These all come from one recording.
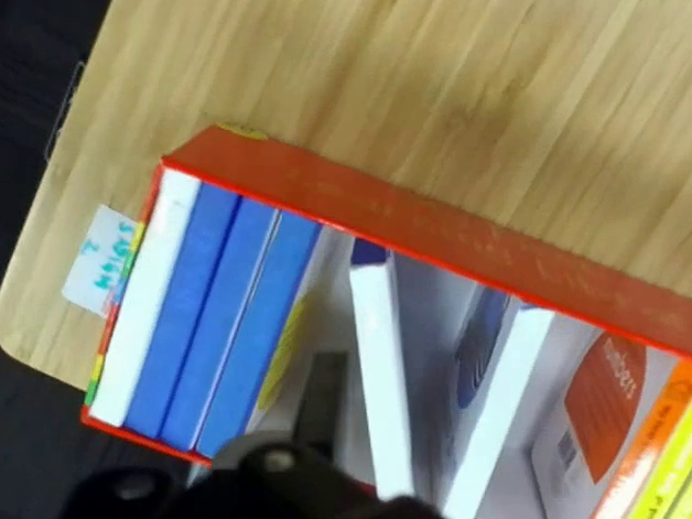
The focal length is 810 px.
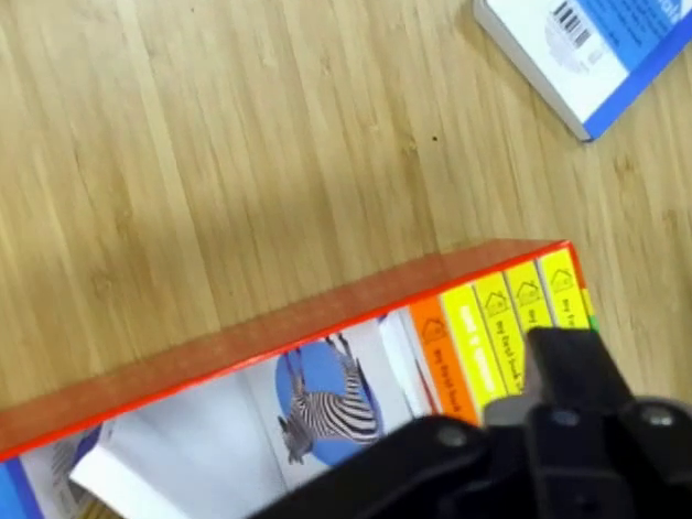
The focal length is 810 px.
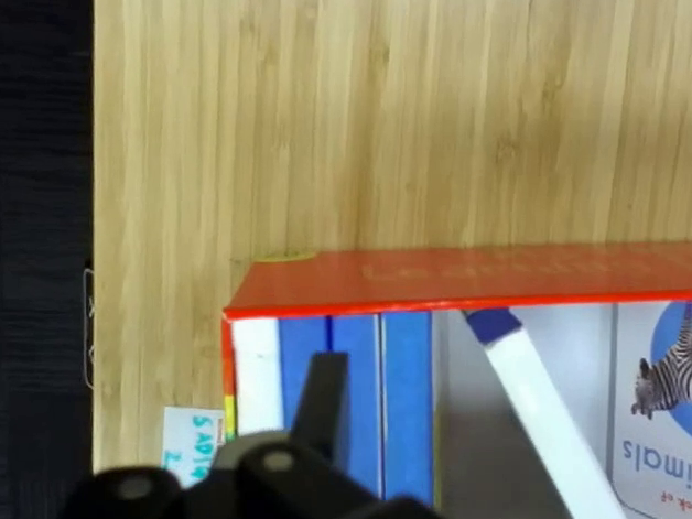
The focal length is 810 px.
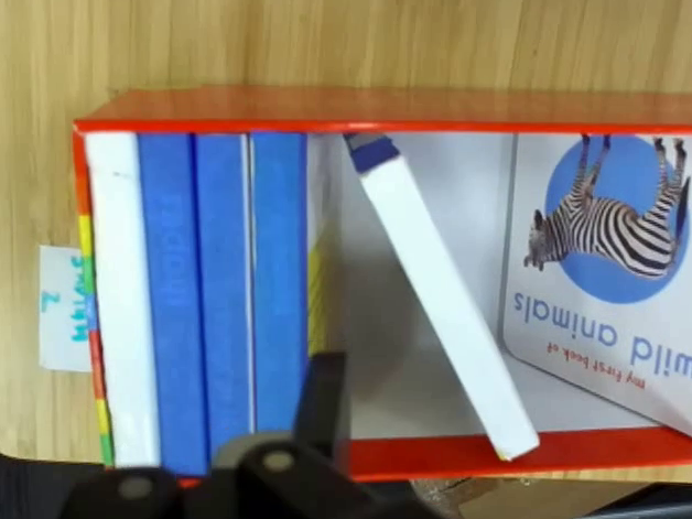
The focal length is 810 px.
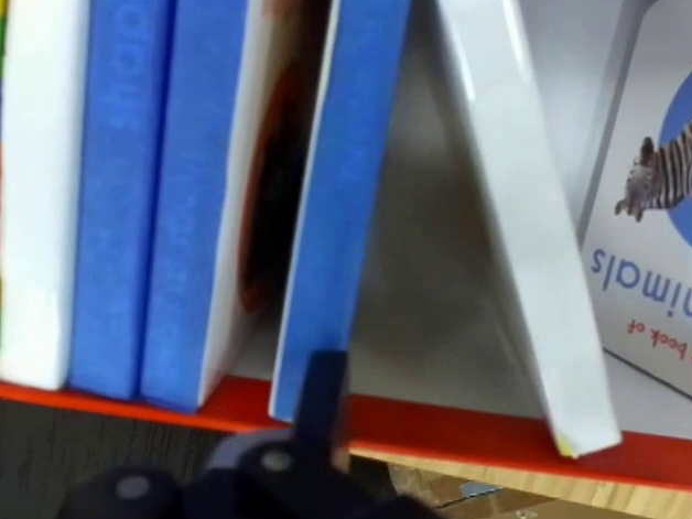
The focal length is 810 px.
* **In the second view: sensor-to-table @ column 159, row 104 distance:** 344 mm
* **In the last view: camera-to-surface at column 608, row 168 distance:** 224 mm
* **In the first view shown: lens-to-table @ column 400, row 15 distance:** 336 mm
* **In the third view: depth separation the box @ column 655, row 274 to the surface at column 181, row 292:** 66 mm
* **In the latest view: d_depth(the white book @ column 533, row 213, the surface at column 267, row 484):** 38 mm
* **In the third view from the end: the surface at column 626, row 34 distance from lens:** 287 mm
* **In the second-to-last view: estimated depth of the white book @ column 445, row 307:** 224 mm
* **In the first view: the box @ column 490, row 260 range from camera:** 292 mm
